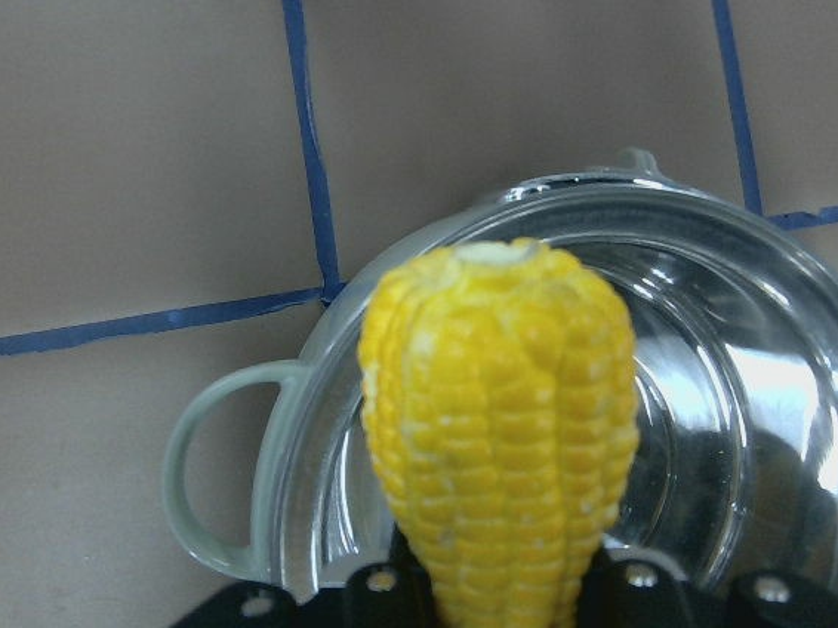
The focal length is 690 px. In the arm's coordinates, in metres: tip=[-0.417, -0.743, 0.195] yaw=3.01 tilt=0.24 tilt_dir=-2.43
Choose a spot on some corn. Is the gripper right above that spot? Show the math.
Corn: at (495, 345)
Going straight down, the gripper lands at: (482, 521)
Gap right in the image ≈ -0.005 m
Gap up in the image ≈ 0.043 m
Image right, in the arm's axes = (cos(yaw), sin(yaw)) = (cos(3.01), sin(3.01)) = (-0.991, 0.131)
Image up, in the arm's axes = (-sin(yaw), cos(yaw)) = (-0.131, -0.991)
Move = gap right × image right + gap up × image up = -0.005 × (-0.991, 0.131) + 0.043 × (-0.131, -0.991) = (-0.001, -0.043) m
Target = tip + move = (-0.417, -0.743) + (-0.001, -0.043) = (-0.418, -0.786) m
Distance to move = √((-0.001)² + (-0.043)²) = 0.043 m
Lined up (within 0.02 m)? 0.043 ≥ 0.02, so no
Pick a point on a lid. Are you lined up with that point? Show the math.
Lid: at (766, 468)
Going straight down, the gripper lands at: (482, 521)
Gap right in the image ≈ 0.159 m
Gap up in the image ≈ -0.023 m, ignoring height (the point only appears above the landing spot because of the viewpoint)
Image right, in the arm's axes = (cos(yaw), sin(yaw)) = (cos(3.01), sin(3.01)) = (-0.991, 0.131)
Image up, in the arm's axes = (-sin(yaw), cos(yaw)) = (-0.131, -0.991)
Move = gap right × image right + gap up × image up = 0.159 × (-0.991, 0.131) + (-0.023) × (-0.131, -0.991) = (-0.155, 0.044) m
Target = tip + move = (-0.417, -0.743) + (-0.155, 0.044) = (-0.572, -0.699) m
Distance to move = √((-0.155)² + 0.044²) = 0.161 m
Lined up (within 0.02 m)? 0.161 ≥ 0.02, so no
